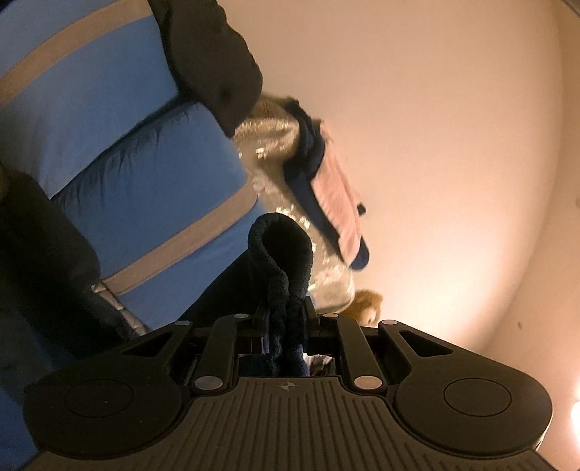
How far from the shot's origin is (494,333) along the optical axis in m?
1.619

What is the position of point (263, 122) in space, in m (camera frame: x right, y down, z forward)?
(-0.048, -0.224, 0.469)

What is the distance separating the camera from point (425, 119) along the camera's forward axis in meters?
0.684

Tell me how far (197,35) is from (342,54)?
1.355 ft

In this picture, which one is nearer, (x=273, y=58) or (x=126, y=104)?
(x=126, y=104)

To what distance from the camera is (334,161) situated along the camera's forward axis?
1.871ft

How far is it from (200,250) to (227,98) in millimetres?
254

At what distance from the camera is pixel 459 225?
0.950 meters

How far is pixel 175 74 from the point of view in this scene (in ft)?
0.996

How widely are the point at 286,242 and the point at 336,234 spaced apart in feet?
1.528

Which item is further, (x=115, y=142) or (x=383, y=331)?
(x=115, y=142)

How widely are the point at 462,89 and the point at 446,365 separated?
0.925 meters

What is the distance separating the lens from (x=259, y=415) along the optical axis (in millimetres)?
49

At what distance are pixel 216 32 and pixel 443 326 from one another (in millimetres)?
1781

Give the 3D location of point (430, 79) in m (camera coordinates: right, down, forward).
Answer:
(0.421, -0.482, 0.609)

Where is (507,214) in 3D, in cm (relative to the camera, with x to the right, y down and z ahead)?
(104.7, -12.8, 96.2)

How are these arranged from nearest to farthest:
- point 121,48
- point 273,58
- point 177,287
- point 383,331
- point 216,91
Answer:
point 383,331 < point 121,48 < point 216,91 < point 177,287 < point 273,58

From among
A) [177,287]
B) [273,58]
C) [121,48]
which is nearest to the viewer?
[121,48]

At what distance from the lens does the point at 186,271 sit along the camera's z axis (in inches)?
17.27

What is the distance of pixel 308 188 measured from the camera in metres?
0.509

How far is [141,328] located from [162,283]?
12.6cm

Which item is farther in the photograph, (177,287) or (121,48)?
(177,287)

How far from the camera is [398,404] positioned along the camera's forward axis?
0.050 m
